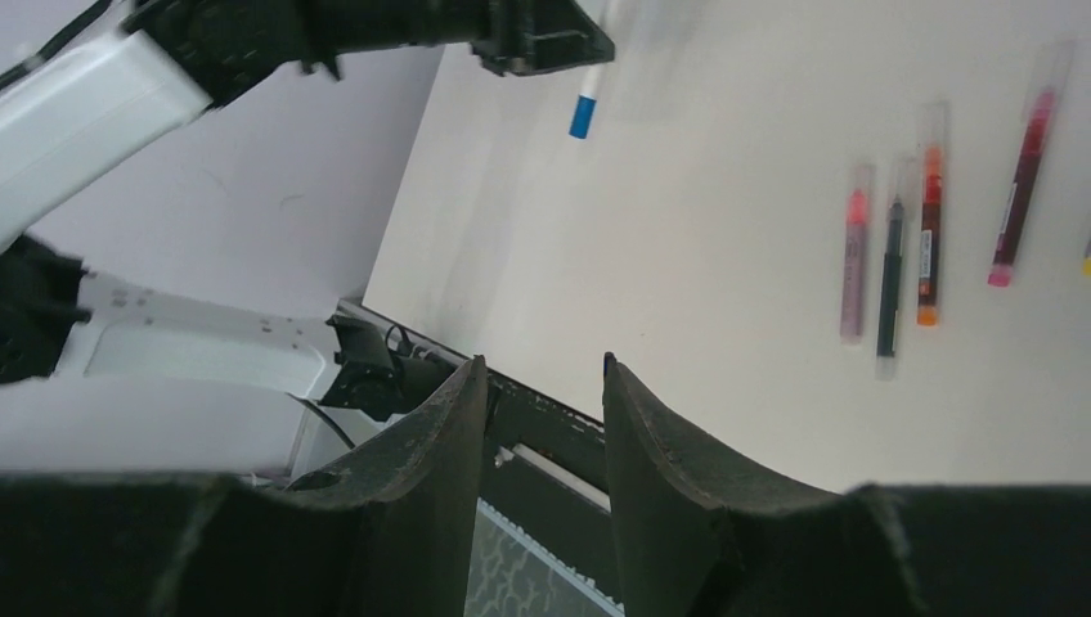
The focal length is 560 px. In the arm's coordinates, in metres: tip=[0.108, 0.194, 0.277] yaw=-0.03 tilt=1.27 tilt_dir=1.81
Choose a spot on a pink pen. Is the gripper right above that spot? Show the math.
Pink pen: pixel (865, 172)
Going straight down, the gripper lands at: (834, 424)
Gap right in the picture ≈ 0.041 m
Gap up in the picture ≈ 0.166 m
Picture right, in the arm's axes = (cos(yaw), sin(yaw)) = (cos(-0.03), sin(-0.03)) = (1.000, -0.030)
Picture up, in the arm's axes = (-sin(yaw), cos(yaw)) = (0.030, 1.000)
Move = gap right × picture right + gap up × picture up = 0.041 × (1.000, -0.030) + 0.166 × (0.030, 1.000) = (0.046, 0.165) m
Target = tip + move = (0.108, 0.194) + (0.046, 0.165) = (0.154, 0.359) m
Length of the move = √(0.046² + 0.165²) = 0.171 m
Lined up (within 0.02 m)? 0.171 ≥ 0.02, so no
